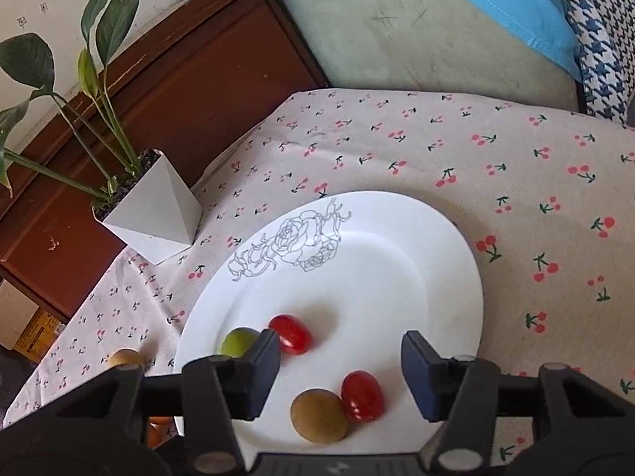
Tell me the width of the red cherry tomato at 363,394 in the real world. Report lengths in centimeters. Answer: In reality, the red cherry tomato at 363,394 is 1.8 cm wide.
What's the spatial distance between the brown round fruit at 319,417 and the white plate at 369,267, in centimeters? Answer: Measured point to point, the brown round fruit at 319,417 and the white plate at 369,267 are 10.0 cm apart.
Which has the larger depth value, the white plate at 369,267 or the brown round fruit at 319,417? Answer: Comparing how far the white plate at 369,267 and the brown round fruit at 319,417 are from the camera, the farther is the white plate.
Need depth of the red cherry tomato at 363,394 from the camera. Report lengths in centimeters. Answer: The estimated depth of the red cherry tomato at 363,394 from the camera is 17.9 cm.
